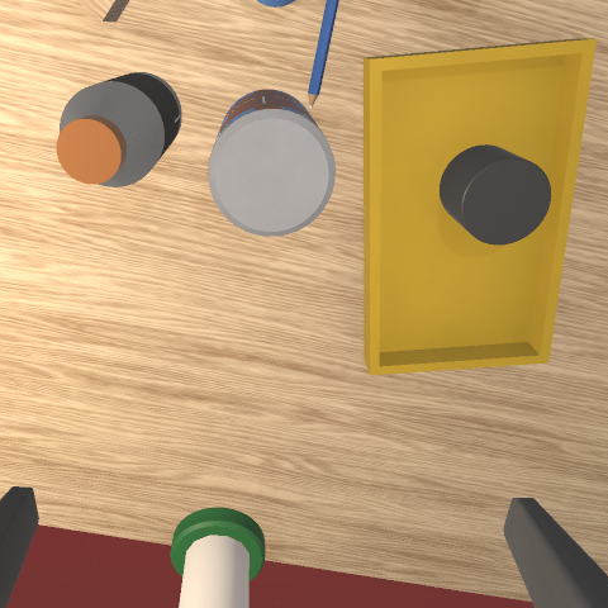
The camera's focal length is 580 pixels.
- the tray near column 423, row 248 from gripper fingertips (meters): 0.366
- the cylinder near column 495, row 194 from gripper fingertips (meters): 0.324
- the bottle from gripper fingertips (meters): 0.220
- the can near column 270, row 165 from gripper fingertips (meters): 0.219
- the spot at column 209, row 455 from gripper fingertips (meters): 0.435
- the spot at column 513, row 262 from gripper fingertips (meters): 0.397
- depth at the spot at column 19, row 308 (meters): 0.465
